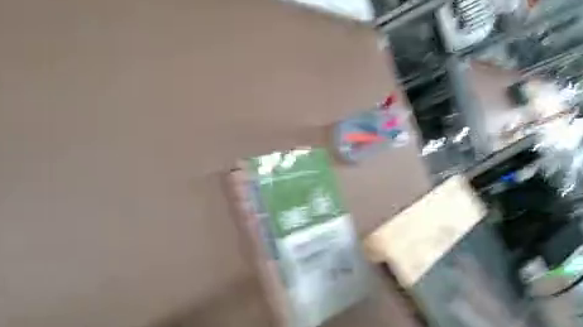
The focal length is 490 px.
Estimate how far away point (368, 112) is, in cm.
89.4
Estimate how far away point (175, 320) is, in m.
0.521
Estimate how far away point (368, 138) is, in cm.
88.8
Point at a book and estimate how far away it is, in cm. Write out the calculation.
Position in the image: (312, 267)
Edges: (272, 152), (330, 317)
Apparent span = √((330 - 272)² + (317 - 152)²) = 175 px
Real span ≈ 23.6 cm
Depth = focal length × real span / apparent span = 490 × 23.6 / 175 = 66.1 cm
